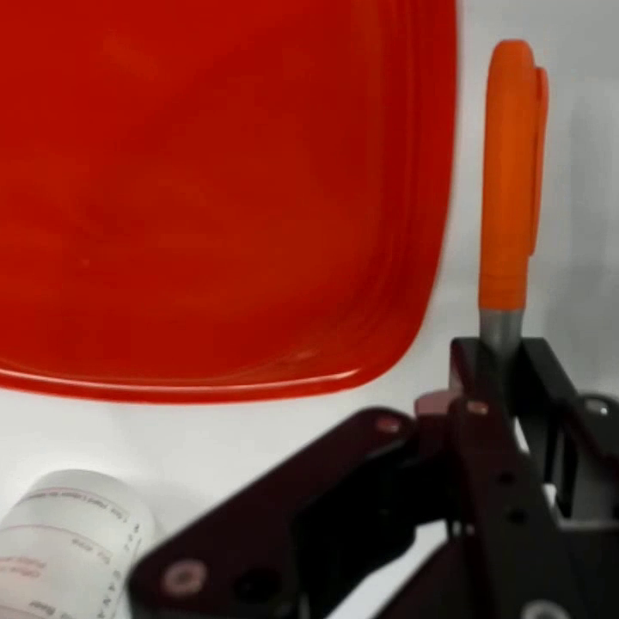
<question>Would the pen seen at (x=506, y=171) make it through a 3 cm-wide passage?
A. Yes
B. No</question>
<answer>A</answer>
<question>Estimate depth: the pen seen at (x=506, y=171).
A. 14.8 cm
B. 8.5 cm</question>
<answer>A</answer>
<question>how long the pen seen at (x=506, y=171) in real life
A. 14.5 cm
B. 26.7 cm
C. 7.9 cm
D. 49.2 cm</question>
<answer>C</answer>
